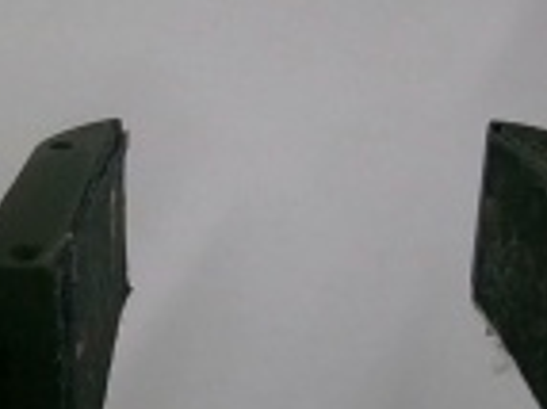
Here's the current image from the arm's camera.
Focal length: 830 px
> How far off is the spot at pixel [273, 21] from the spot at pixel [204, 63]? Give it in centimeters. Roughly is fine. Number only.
2
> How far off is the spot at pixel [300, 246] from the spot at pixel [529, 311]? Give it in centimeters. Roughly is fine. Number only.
10
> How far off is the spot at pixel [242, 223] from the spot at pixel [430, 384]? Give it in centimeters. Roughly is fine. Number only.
5
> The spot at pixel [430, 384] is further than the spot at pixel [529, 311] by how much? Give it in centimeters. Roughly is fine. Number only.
9
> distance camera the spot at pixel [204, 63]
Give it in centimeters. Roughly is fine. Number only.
20
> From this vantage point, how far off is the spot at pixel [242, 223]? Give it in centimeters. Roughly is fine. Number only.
19
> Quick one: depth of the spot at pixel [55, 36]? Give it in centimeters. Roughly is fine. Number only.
19
